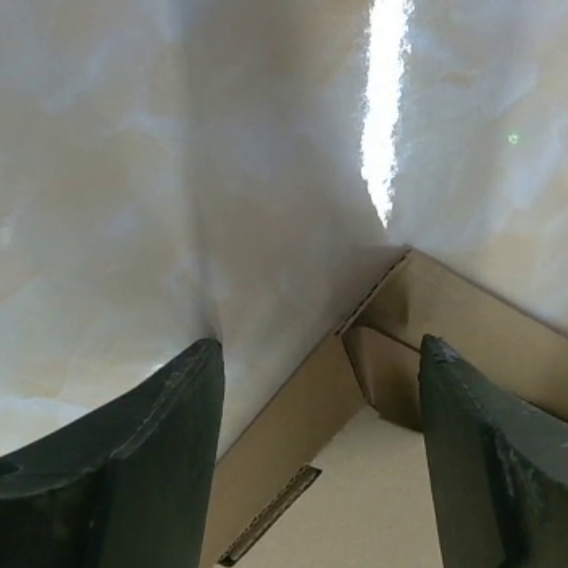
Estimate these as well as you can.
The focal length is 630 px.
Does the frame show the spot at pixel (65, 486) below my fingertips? yes
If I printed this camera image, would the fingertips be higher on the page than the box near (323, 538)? yes
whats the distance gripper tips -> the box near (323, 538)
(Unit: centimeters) 4.8 centimetres
